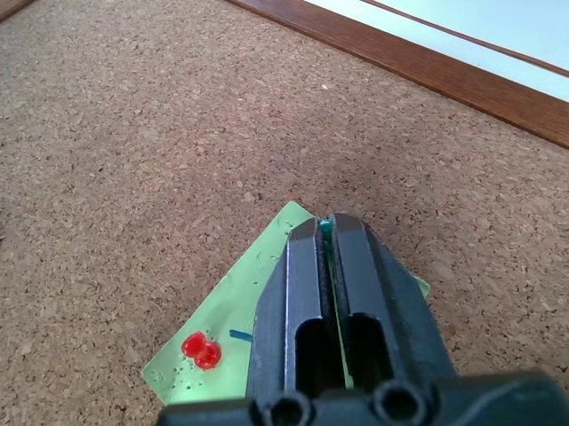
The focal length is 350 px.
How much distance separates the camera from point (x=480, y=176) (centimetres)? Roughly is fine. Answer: 12 centimetres.
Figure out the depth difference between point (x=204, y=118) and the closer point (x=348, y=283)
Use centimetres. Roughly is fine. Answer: 8 centimetres.
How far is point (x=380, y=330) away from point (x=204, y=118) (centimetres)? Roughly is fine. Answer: 12 centimetres.
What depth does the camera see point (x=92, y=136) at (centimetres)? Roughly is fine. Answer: 15 centimetres.
